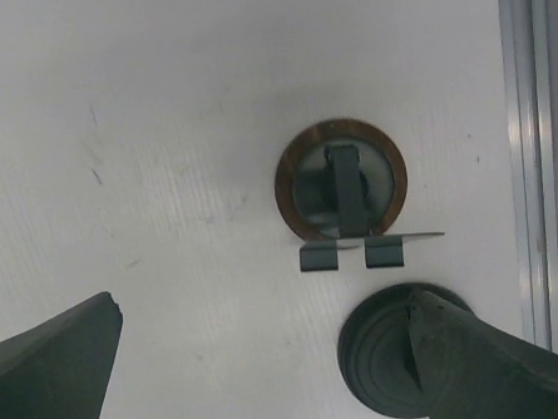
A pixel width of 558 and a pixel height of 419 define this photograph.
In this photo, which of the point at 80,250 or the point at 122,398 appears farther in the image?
the point at 122,398

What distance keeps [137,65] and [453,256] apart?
0.871ft

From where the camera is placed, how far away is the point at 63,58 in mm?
331

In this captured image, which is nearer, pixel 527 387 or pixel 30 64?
pixel 527 387

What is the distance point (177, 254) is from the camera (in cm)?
36.1

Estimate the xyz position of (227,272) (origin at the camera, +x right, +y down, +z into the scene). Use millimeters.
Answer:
(-39, 48, 366)

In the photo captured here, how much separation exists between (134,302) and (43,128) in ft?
0.46

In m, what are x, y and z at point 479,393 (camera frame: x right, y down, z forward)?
(0.041, 0.037, 0.097)

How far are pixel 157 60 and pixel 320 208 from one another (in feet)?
0.49

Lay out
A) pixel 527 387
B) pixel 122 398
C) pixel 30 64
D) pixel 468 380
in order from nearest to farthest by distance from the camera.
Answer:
1. pixel 527 387
2. pixel 468 380
3. pixel 30 64
4. pixel 122 398

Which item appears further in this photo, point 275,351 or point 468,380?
point 275,351

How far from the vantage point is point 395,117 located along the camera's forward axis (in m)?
0.35

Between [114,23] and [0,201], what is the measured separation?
151 mm

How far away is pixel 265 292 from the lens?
37.0 centimetres

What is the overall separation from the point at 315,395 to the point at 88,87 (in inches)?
11.38

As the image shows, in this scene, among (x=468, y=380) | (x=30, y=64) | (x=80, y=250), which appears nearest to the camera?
(x=468, y=380)

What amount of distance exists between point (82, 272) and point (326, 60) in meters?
0.23

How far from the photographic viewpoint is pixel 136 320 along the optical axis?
1.216 feet

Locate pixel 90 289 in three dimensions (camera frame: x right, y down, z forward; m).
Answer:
(-0.143, 0.060, 0.364)

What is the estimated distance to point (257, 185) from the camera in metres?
0.35

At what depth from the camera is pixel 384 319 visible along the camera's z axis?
36.4cm

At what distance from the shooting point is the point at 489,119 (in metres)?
0.35

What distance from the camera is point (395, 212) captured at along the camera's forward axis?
1.165 ft
